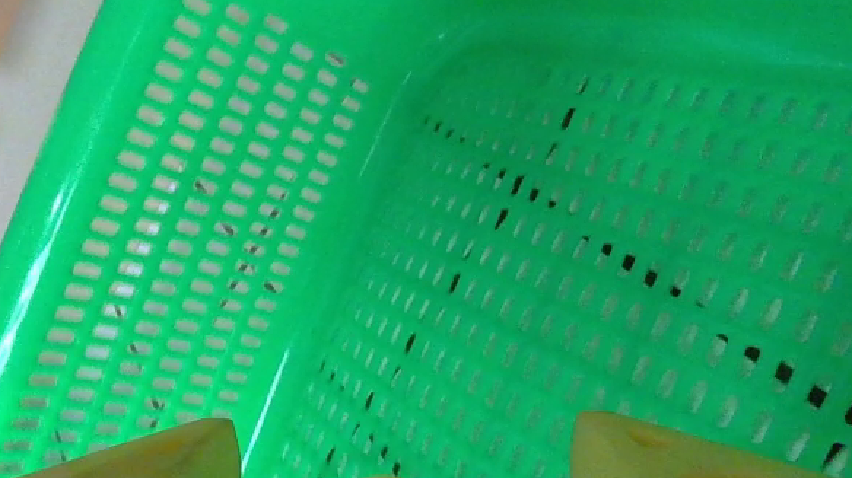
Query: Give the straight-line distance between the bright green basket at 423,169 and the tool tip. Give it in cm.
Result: around 12.2 cm
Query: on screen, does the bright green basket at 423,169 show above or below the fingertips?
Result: above
